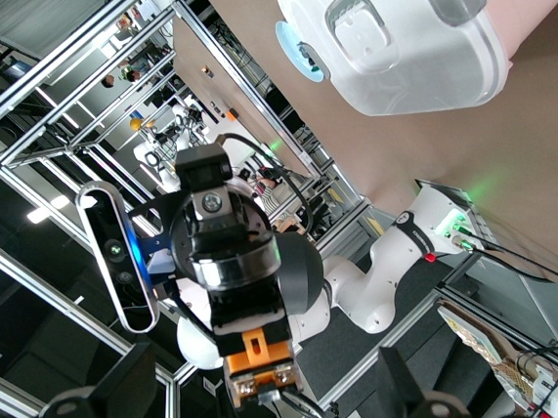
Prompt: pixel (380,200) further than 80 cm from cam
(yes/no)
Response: Yes.

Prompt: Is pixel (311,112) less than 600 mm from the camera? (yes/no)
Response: No.

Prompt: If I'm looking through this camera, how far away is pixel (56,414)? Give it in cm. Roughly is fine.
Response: Approx. 10 cm.

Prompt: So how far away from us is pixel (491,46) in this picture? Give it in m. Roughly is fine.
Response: Approx. 0.31 m.

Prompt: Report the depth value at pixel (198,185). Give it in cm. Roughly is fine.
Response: Approx. 29 cm.

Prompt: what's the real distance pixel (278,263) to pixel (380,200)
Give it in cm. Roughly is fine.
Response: Approx. 124 cm.

